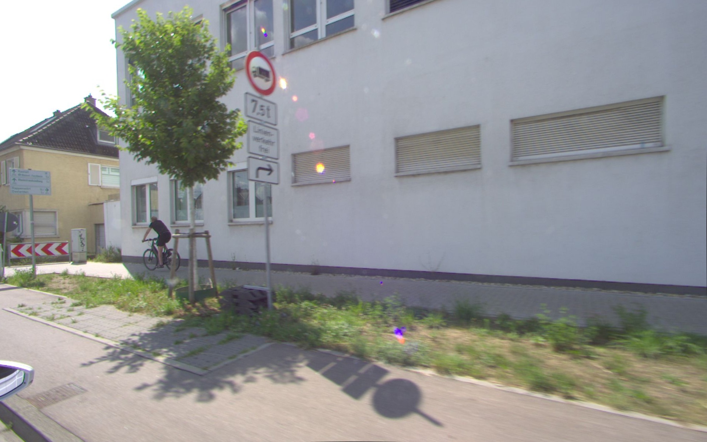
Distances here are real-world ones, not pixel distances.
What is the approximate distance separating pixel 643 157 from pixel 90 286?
11509 mm

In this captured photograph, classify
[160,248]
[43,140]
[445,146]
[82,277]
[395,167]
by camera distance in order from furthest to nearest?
[43,140] > [160,248] > [82,277] > [395,167] > [445,146]

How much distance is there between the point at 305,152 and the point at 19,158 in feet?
66.3

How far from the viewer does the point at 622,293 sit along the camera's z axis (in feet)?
20.4

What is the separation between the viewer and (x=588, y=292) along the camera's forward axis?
644 centimetres

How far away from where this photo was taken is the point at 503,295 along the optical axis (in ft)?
21.0

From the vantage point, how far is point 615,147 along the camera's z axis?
6.50m

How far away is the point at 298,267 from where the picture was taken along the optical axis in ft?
33.6

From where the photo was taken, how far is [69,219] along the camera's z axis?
2149cm

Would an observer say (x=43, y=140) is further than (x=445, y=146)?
Yes

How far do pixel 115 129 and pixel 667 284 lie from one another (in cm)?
977

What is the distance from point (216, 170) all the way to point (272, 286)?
2.50 m

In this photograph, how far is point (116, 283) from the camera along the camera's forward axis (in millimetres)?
8903

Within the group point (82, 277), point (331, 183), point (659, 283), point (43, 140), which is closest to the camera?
point (659, 283)

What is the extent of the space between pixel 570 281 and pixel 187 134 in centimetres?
713

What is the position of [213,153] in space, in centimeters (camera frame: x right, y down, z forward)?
(-253, -128, 649)

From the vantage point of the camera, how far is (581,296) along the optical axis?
6186mm

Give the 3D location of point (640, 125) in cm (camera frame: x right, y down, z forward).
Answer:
(499, -172, 630)

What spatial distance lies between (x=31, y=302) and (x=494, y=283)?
30.6ft

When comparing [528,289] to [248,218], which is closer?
[528,289]

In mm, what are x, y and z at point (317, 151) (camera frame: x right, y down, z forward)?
(-981, -2010, 9888)

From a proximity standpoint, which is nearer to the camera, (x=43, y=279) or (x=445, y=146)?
(x=445, y=146)

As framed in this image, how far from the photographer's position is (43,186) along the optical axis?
38.3 ft
